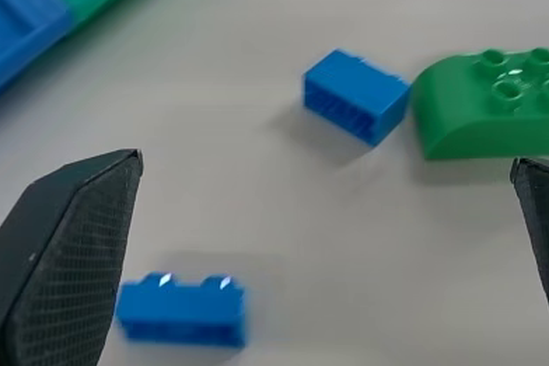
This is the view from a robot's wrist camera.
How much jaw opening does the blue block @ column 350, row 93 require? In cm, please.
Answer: It measures about 2.4 cm.
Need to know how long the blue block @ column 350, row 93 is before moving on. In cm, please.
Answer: It's 3.5 cm long.
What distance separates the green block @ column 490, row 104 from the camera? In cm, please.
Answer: I'd say 17.1 cm.
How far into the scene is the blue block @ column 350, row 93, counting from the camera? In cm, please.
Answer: About 18.4 cm from the camera.
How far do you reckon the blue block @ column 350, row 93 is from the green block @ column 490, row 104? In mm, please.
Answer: About 44 mm, straight-line.
